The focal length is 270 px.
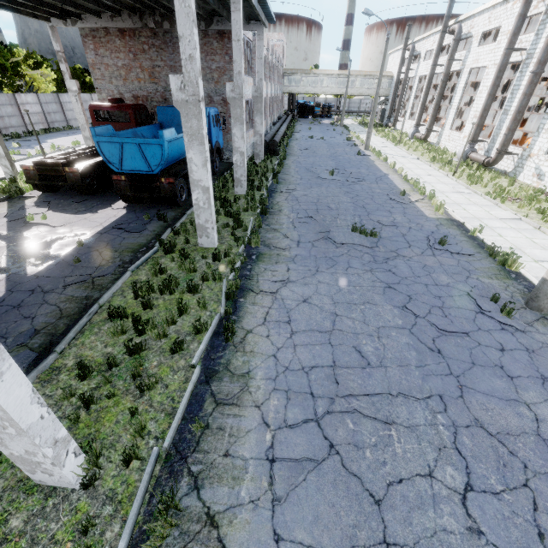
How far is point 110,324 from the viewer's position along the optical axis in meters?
6.35

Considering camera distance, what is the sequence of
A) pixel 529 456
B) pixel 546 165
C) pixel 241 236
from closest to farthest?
pixel 529 456, pixel 241 236, pixel 546 165

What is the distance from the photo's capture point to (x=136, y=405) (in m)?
4.75

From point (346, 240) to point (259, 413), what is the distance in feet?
23.6

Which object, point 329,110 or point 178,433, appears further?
point 329,110

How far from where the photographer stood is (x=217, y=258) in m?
8.75

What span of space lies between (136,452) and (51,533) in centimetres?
114

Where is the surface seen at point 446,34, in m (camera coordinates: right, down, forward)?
(19.05, -26.42, 30.25)

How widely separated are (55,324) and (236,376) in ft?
14.8

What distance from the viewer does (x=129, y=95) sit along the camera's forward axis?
19.3m

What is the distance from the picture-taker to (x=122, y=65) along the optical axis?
60.3 ft

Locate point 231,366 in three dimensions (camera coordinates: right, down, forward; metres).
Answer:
(-0.84, 1.84, 5.44)

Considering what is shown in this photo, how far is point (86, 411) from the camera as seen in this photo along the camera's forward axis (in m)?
4.63

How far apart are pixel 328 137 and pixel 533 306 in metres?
32.7

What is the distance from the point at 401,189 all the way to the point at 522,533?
1570cm

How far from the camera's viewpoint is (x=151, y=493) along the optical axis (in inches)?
146

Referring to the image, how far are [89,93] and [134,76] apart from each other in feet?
87.9

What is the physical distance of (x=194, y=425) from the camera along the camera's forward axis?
4.48 meters

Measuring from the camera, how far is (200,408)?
474 centimetres

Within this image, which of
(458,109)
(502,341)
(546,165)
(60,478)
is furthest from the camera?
(458,109)

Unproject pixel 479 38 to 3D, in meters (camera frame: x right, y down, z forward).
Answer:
(18.27, -20.93, 24.31)

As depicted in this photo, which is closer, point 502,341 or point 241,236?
point 502,341

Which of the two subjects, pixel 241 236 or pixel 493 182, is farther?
pixel 493 182
